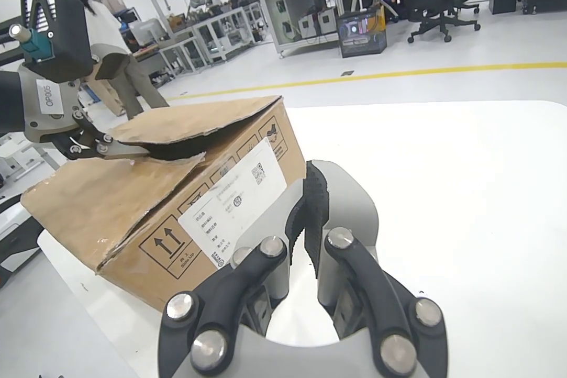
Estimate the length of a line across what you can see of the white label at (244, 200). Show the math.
True size ≈ 12.9 cm
Edge pixels: (197, 245), (279, 167)
Size in the image = sqrt((279 - 197)^2 + (245 - 167)^2) = 113 px
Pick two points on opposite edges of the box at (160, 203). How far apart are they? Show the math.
True size ≈ 24.1 cm
Edge pixels: (80, 260), (286, 115)
Size in the image = sqrt((286 - 80)^2 + (260 - 115)^2) = 252 px
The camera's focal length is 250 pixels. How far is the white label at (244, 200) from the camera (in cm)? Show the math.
Distance = focal length * true size / size in the image = 250 * 12.9 / 113 = 28.5 cm
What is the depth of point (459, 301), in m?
0.231
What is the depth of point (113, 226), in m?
0.199
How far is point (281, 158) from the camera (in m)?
0.321
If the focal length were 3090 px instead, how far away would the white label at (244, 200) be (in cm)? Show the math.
Distance = focal length * true size / size in the image = 3090 * 12.9 / 113 = 352.8 cm
